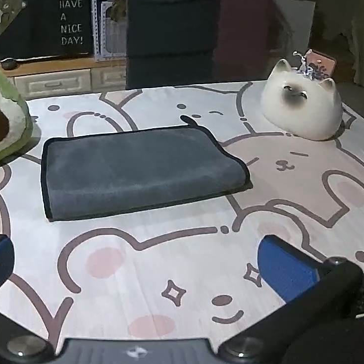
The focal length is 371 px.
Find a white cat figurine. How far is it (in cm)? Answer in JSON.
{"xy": [303, 108], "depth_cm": 62.2}
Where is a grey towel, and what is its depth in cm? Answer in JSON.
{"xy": [139, 170], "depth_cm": 54.6}
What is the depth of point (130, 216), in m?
0.485
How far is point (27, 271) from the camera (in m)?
0.405
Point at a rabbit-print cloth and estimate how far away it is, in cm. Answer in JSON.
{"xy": [137, 251], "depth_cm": 43.7}
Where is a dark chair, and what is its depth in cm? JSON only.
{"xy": [172, 43], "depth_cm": 137.2}
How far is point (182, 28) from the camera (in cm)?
134.8
